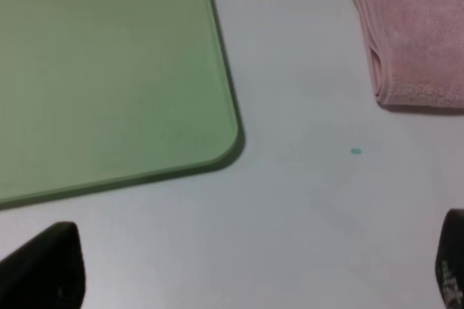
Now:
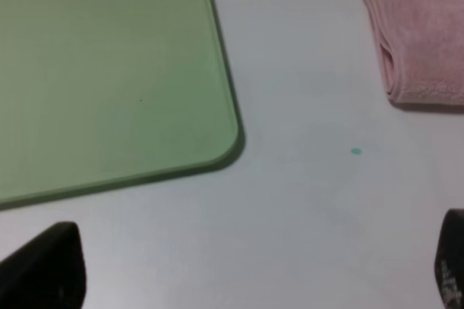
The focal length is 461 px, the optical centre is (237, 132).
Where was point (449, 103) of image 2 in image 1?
[437, 103]
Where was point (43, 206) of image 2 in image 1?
[43, 207]
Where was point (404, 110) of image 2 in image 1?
[391, 112]
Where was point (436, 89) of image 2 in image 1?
[424, 90]
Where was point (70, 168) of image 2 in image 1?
[68, 169]
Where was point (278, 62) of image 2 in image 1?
[271, 63]
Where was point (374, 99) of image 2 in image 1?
[364, 99]
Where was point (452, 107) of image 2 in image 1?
[440, 107]
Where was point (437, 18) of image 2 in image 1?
[426, 19]
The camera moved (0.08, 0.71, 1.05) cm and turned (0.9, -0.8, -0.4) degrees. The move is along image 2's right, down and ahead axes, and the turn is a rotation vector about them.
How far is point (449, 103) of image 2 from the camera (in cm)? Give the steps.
In image 1: (437, 103)
Lens distortion: small
Corrected for the turn = (437, 103) rotated by (-0.9, 0.8, 0.4) degrees = (445, 112)
Parallax in y = 112 − 103 = 9 px, too small to triangulate
Depth ≈ 41.3 cm
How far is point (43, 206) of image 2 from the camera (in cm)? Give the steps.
In image 1: (43, 207)
Lens distortion: small
Corrected for the turn = (43, 207) rotated by (-0.9, 0.8, 0.4) degrees = (49, 213)
Parallax in y = 213 − 206 = 7 px, too small to triangulate
Depth ≈ 38.9 cm
